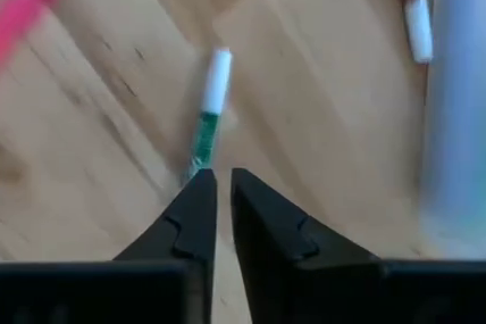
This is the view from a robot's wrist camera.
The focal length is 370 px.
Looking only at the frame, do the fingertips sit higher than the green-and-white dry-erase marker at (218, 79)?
No.
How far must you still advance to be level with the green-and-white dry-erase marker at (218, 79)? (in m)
0.075m.
